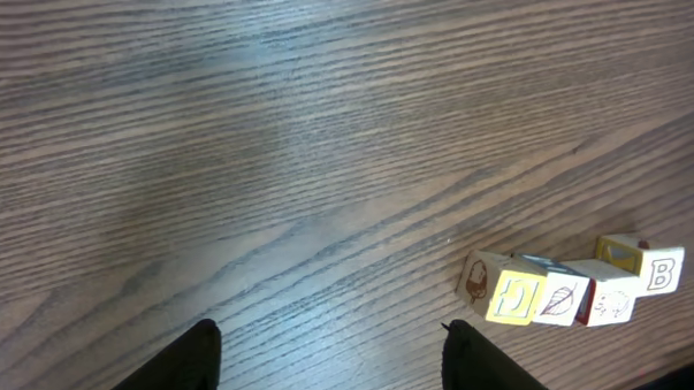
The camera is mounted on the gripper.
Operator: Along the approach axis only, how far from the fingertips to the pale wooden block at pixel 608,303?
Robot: 0.098 metres along the approach axis.
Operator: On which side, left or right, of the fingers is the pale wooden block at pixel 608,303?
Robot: Right for the pale wooden block at pixel 608,303.
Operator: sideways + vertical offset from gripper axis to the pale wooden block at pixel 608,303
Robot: You'd move 0.163 metres to the right and 0.072 metres down.
